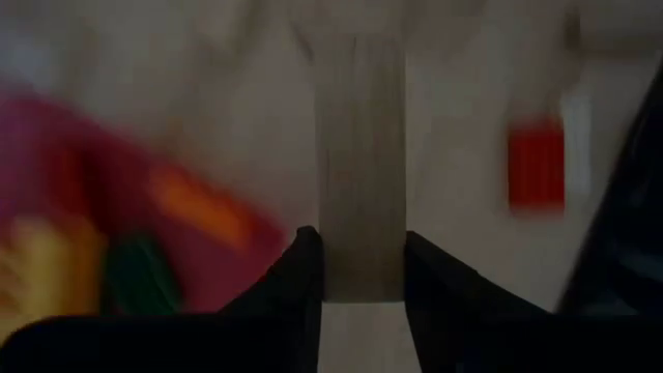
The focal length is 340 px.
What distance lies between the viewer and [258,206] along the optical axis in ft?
0.831

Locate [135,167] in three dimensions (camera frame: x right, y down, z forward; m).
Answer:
(-0.148, -0.016, 0.248)

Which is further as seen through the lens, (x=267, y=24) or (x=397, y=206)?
(x=267, y=24)

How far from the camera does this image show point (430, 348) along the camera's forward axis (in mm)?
78

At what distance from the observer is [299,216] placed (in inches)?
10.04

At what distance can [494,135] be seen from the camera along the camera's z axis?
0.261 meters

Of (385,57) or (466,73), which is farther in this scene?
(466,73)

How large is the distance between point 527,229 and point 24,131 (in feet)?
1.276

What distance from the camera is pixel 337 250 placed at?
0.316 ft

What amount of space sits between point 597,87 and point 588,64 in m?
0.019

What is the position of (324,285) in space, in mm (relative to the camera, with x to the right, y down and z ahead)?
(-3, 27, 96)

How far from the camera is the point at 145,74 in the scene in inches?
9.77

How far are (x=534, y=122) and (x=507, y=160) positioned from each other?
1.44 inches

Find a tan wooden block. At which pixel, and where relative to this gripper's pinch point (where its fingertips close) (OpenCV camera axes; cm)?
[356,177], offset (-0.3, -2.2, -1.2)

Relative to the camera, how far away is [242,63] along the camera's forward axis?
25.1 centimetres

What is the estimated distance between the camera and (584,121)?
0.249 meters

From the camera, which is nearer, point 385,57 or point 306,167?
point 385,57

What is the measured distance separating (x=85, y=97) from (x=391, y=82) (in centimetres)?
25.3
